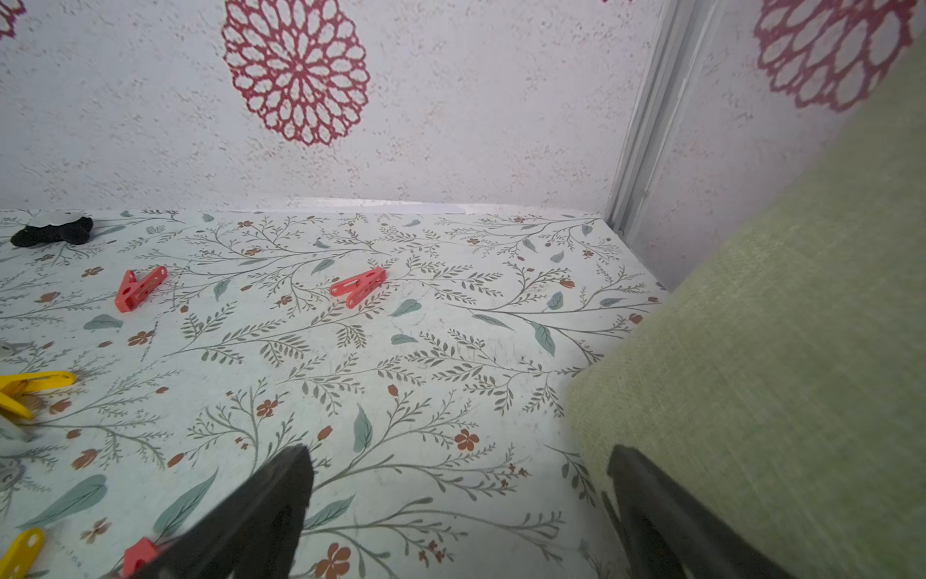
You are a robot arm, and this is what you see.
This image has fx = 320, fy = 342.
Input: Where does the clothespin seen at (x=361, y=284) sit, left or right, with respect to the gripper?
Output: left
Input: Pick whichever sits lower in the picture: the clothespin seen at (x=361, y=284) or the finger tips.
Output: In the picture, the finger tips appear lower than the clothespin seen at (x=361, y=284).
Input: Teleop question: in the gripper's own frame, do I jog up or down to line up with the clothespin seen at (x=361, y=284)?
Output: It's down.
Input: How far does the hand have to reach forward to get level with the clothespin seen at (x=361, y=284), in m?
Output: Roughly 0.226m ahead of the tips.
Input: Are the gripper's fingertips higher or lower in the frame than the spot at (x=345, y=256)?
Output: In the frame, the gripper's fingertips appear lower than the spot at (x=345, y=256).
